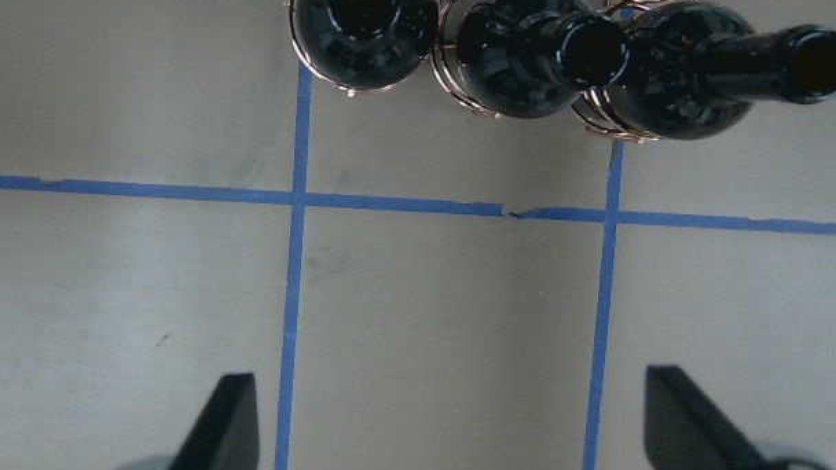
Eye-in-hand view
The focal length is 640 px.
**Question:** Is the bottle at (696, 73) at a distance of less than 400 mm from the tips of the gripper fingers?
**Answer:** Yes

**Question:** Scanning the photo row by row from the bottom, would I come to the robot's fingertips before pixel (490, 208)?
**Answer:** Yes

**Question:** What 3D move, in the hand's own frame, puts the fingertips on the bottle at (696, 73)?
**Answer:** 127 mm right, then 80 mm up, then 145 mm forward

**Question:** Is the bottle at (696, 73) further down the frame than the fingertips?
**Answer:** No

